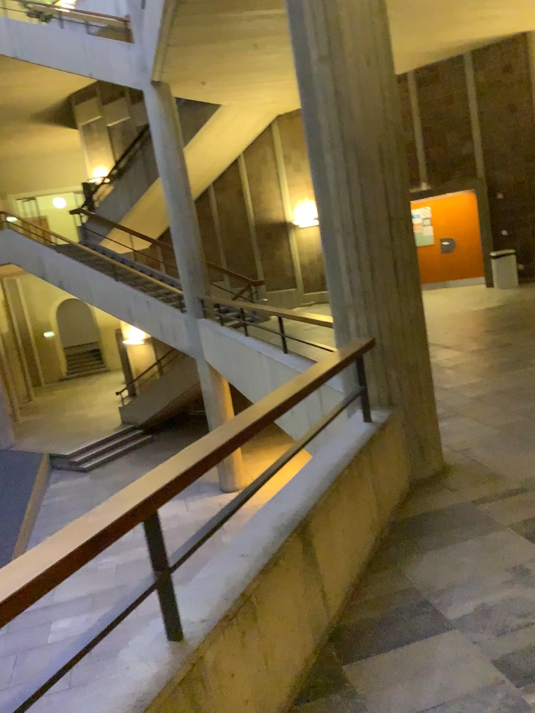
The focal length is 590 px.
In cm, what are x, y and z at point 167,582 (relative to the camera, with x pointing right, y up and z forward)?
(-27, -63, 159)

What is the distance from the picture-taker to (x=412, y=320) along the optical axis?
131 inches

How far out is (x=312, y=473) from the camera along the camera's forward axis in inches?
102

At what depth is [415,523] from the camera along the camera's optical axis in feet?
9.76

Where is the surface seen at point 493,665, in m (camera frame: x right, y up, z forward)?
(0.75, -1.05, 1.96)

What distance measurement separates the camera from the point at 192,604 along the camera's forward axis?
1.73m

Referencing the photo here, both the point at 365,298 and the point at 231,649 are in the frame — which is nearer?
the point at 231,649

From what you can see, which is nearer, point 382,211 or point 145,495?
point 145,495

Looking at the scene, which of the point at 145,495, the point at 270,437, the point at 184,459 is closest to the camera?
the point at 145,495

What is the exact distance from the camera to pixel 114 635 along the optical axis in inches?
61.4

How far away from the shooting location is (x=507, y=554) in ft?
8.51

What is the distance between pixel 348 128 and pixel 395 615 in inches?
92.5

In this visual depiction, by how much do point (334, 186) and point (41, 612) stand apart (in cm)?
257

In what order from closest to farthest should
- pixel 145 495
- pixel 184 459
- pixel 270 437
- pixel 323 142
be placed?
pixel 145 495, pixel 184 459, pixel 270 437, pixel 323 142

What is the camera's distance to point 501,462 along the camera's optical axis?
356cm

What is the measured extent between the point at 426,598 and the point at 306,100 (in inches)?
98.3

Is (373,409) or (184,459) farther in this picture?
(373,409)

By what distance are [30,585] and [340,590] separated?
1587 mm

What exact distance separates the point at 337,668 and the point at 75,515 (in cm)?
113

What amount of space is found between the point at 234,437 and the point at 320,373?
0.73 metres

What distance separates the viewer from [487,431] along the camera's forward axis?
4.08 metres

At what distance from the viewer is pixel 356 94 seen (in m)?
3.08

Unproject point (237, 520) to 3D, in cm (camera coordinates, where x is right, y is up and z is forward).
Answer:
(-11, -65, 223)
